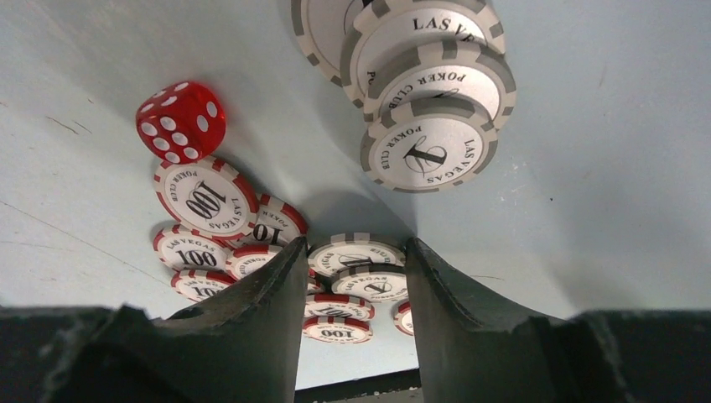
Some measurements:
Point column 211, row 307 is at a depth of 8 centimeters.
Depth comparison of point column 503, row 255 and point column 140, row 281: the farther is point column 140, row 281.
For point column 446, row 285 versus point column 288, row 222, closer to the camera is point column 446, row 285.
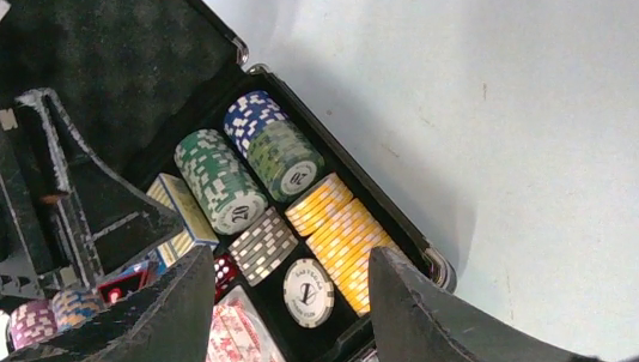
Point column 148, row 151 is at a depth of 38 centimeters.
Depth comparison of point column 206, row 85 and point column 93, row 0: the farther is point column 206, row 85.
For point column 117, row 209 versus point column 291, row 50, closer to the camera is point column 117, row 209.
